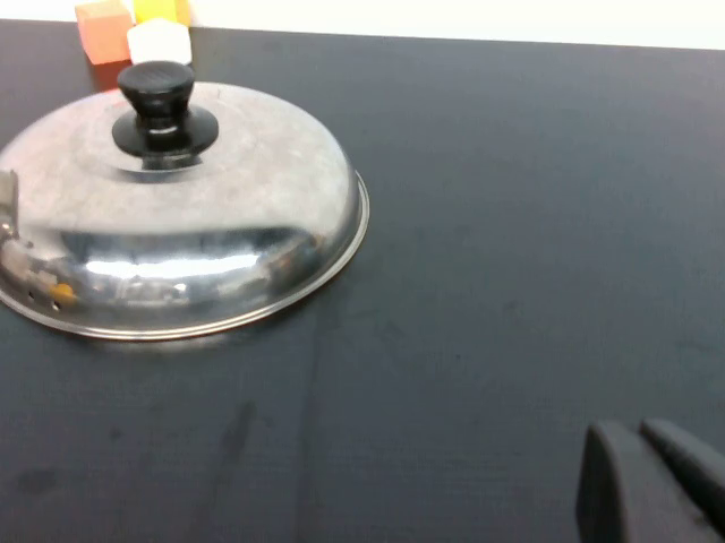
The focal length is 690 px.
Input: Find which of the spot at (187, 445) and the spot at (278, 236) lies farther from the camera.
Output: spot at (278, 236)
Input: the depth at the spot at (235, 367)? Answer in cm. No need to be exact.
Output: 32
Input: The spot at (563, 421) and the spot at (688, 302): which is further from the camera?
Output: spot at (688, 302)
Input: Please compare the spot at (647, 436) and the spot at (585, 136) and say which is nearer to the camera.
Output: spot at (647, 436)
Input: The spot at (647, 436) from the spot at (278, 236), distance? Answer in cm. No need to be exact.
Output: 25
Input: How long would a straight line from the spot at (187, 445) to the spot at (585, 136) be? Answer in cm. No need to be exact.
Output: 35
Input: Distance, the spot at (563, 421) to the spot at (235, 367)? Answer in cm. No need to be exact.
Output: 15
